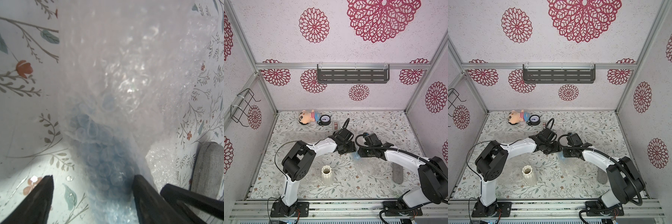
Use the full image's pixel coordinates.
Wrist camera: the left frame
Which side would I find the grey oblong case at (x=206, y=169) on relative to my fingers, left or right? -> right
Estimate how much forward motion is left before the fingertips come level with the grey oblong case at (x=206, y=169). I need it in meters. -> about 0.116 m
